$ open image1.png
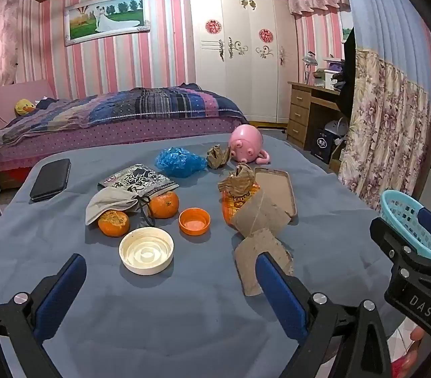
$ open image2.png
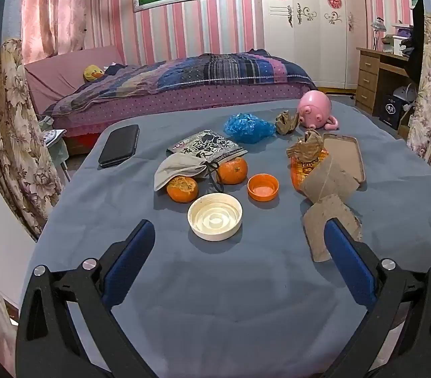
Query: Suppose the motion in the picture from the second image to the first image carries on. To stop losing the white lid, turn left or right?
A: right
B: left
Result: B
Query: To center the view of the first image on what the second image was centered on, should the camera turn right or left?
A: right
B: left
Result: B
